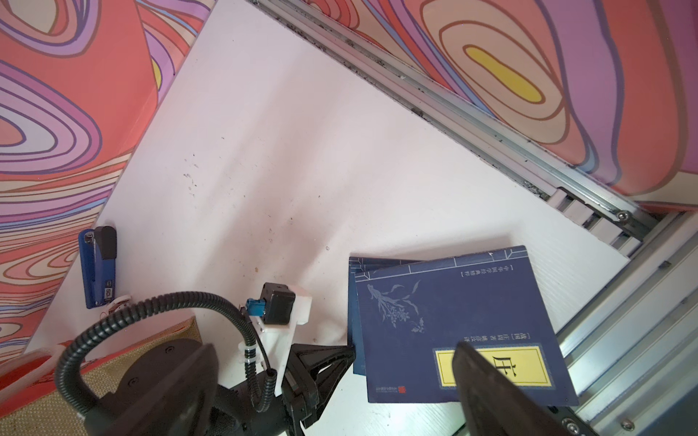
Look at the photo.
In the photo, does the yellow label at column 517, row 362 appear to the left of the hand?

No.

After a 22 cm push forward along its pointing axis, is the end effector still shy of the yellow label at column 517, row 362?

No.

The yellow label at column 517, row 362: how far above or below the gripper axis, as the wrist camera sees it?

Down 13.5 cm.

